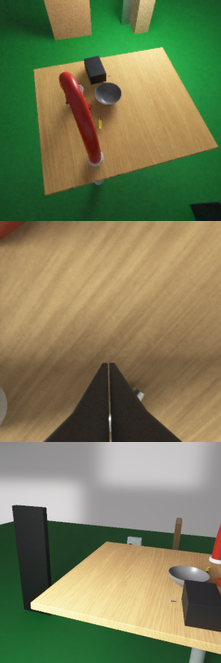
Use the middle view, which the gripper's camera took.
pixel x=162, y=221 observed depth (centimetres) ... 9.8
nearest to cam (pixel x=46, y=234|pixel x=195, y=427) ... pixel x=46, y=234
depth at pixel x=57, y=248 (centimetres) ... 10.0
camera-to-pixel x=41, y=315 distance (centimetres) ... 10.9
